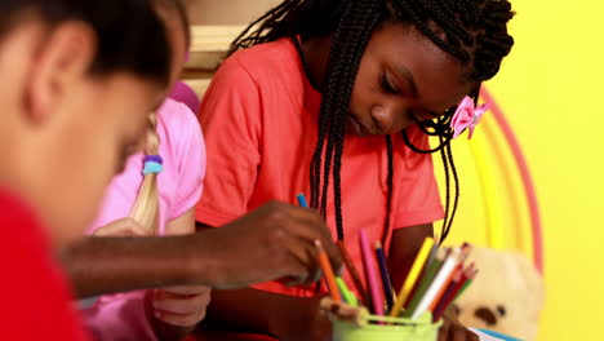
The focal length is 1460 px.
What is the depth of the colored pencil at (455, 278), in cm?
138.4
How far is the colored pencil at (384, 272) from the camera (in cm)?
143.3
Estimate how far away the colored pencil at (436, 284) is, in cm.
136.7
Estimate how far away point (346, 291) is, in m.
1.385
